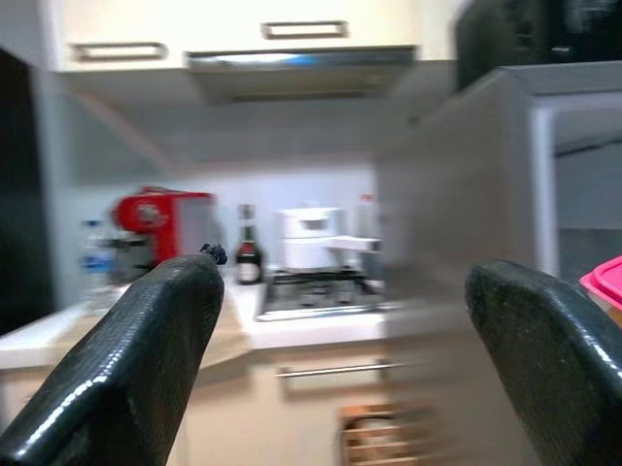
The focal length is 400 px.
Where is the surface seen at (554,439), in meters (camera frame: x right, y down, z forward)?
(0.042, 0.036, 0.069)

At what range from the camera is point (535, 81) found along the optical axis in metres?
0.301

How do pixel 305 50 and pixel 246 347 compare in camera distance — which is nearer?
pixel 246 347

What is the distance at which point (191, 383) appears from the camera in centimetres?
8.4

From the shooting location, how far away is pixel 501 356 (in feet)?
0.278

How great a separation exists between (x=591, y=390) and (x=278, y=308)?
0.768 metres

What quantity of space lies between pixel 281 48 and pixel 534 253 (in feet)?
2.663

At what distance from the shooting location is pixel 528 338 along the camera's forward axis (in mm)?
75

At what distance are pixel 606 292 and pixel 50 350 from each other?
786 mm

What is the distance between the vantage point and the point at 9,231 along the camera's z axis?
3.102 feet

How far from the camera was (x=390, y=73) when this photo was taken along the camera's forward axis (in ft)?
3.473

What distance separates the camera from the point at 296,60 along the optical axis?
3.101 ft

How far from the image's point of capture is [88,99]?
3.867 ft

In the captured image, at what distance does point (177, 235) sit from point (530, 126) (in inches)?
34.43

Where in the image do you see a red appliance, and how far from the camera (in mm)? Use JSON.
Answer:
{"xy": [156, 218], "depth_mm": 988}

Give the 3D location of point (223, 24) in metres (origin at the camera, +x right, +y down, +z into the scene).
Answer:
(-0.218, -0.495, 0.924)

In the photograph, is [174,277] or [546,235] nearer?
[174,277]

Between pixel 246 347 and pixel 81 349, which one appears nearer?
pixel 81 349
